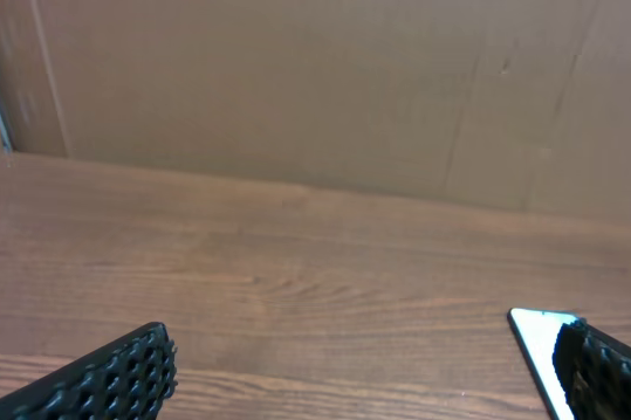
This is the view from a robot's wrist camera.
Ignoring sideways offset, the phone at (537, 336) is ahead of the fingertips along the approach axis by 20.6 cm.
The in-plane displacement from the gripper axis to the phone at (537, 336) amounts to 17.5 cm right and 20.0 cm down.
